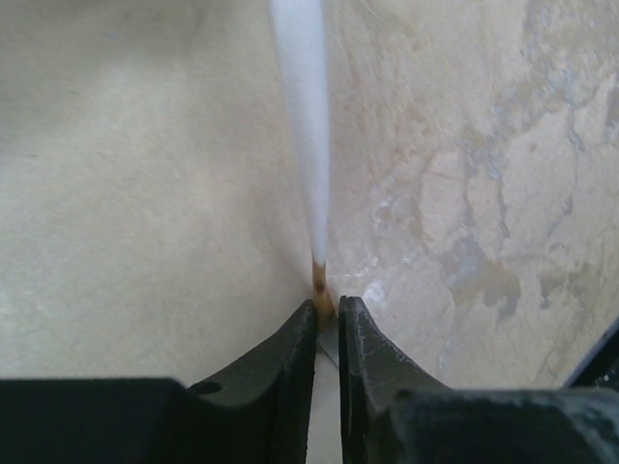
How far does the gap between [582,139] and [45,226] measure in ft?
0.744

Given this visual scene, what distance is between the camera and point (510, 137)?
0.588 feet

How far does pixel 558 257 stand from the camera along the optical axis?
7.45 inches

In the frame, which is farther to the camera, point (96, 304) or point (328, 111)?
point (328, 111)

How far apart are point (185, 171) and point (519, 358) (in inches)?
6.46

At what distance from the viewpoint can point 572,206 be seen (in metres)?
0.191

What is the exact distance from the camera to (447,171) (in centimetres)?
16.9

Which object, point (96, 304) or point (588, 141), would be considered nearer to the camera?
point (96, 304)

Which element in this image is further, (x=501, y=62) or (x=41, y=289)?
(x=501, y=62)

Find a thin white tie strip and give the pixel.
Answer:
(302, 116)

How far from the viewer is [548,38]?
0.608ft

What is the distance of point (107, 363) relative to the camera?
0.439ft

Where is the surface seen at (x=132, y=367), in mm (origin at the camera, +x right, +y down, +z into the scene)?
(-55, 43, 136)

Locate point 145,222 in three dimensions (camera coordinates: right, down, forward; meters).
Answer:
(-0.051, -0.003, 0.136)

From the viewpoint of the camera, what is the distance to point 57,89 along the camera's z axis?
0.421ft

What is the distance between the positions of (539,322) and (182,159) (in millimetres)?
170

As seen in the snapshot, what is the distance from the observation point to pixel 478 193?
0.571 feet

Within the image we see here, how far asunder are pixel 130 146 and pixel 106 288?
1.73 inches
